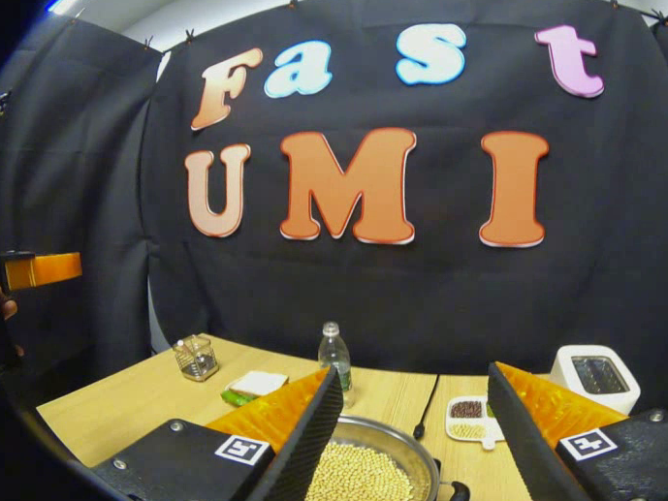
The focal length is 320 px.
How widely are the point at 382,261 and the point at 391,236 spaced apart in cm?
6.4

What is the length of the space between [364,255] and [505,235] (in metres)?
0.305

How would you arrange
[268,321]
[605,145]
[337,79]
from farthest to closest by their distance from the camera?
[268,321]
[337,79]
[605,145]

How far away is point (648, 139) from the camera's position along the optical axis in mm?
399

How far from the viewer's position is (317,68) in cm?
65.6

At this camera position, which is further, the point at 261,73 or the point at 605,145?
the point at 261,73

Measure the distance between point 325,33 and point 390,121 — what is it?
348 mm

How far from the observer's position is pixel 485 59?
51.3 centimetres

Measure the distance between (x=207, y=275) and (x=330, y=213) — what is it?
457 millimetres

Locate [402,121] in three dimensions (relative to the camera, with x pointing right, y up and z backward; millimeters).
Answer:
(130, 304, -602)

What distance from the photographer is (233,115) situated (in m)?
0.767

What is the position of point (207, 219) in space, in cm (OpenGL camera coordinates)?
(-36.4, 10.0, -86.1)

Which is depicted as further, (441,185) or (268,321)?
(268,321)

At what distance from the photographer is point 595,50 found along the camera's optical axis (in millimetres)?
394

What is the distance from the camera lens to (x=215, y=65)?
764mm

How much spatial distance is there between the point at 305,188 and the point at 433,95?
360 millimetres

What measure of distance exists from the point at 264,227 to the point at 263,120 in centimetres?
30.4

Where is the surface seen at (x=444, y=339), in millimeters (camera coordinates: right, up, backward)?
(243, -230, -666)

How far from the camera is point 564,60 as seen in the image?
0.442 metres

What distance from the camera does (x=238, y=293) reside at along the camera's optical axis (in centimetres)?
87.1

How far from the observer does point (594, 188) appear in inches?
18.98

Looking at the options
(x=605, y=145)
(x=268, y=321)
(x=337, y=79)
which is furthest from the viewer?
(x=268, y=321)
